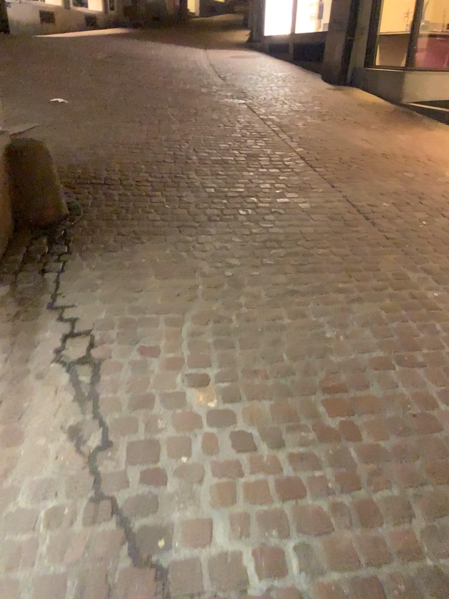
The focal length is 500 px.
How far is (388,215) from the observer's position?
348 cm

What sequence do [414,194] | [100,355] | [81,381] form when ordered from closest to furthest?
[81,381], [100,355], [414,194]

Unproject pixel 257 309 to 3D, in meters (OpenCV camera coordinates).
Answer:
(0.16, 0.07, 2.32)

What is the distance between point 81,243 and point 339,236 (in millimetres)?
1559

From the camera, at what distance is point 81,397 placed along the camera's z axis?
5.74 feet

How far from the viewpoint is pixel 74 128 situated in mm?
4906

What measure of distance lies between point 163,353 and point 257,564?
91cm

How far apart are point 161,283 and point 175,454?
1075mm

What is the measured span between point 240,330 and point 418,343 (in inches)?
30.3

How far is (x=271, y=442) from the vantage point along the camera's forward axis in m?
1.63

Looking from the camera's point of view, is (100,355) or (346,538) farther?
(100,355)

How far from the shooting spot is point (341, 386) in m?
1.89

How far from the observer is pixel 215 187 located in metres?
3.71

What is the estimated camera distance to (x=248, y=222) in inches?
126

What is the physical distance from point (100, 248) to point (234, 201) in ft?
3.71

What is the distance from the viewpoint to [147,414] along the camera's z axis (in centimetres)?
171

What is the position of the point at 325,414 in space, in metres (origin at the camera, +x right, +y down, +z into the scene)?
(0.36, 0.43, 1.75)

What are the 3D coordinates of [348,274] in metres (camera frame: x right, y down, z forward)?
(0.68, -0.10, 2.68)

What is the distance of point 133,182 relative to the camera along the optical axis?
3.67 m

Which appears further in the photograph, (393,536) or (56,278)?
(56,278)

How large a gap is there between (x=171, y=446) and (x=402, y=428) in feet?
2.60

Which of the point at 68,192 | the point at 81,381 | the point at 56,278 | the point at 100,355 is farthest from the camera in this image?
the point at 68,192

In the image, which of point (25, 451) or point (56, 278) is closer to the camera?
point (25, 451)
